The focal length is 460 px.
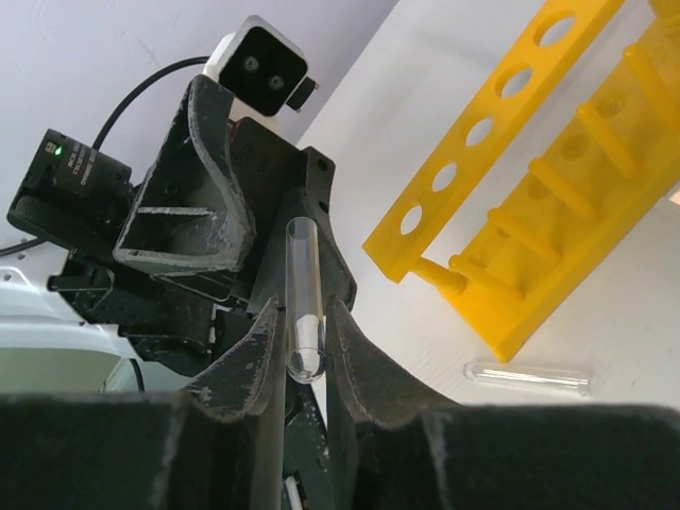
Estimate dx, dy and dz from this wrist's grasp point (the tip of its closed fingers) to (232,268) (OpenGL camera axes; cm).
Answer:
(-2.7, 1.2, -1.0)

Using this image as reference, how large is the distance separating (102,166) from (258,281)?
0.125m

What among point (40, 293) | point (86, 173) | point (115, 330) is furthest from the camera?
point (115, 330)

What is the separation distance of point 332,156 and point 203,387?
49.8 cm

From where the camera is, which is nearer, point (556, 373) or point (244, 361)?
point (244, 361)

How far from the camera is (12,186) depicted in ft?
1.954

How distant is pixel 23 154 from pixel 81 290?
0.381 meters

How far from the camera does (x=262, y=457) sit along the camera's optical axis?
6.1cm

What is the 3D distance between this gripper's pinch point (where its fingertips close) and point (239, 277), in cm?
9.3

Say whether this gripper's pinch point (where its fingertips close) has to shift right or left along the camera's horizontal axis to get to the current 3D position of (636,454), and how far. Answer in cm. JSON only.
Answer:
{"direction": "right", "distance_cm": 3.1}

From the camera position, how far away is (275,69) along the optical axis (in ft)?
0.843

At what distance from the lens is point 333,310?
12.9cm

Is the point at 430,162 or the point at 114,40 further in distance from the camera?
the point at 114,40

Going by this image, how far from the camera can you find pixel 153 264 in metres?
0.187

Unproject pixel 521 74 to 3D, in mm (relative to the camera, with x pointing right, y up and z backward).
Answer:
(105, 105, -272)

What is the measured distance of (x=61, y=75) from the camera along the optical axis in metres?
0.543

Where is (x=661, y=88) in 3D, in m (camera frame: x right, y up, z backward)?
(0.163, 0.085, -0.242)

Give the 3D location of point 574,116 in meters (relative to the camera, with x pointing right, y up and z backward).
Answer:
(0.163, 0.097, -0.329)

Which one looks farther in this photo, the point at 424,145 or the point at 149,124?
the point at 149,124

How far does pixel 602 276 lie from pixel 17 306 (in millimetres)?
414

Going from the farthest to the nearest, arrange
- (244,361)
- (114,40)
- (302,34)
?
(302,34) → (114,40) → (244,361)

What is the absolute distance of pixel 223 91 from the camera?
22.6 cm

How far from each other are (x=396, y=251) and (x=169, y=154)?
14.0cm

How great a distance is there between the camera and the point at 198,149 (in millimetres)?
194

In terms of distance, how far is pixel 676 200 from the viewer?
259 millimetres

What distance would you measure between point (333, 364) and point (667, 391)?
0.707ft

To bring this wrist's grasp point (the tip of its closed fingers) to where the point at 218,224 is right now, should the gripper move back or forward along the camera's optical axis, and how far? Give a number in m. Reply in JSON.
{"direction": "forward", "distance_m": 0.023}
